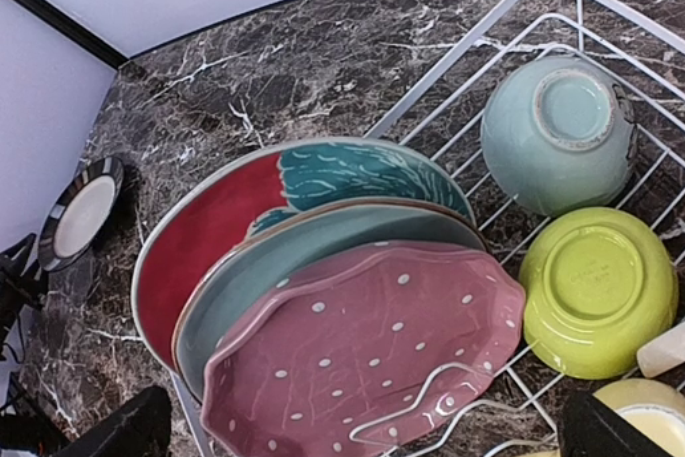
How far is it from the fingertips to the yellow mug at [649, 405]?

roughly 135 mm

How far would my fingertips travel in a straight line to get to the lime-green bowl at [596, 275]?

roughly 190 mm

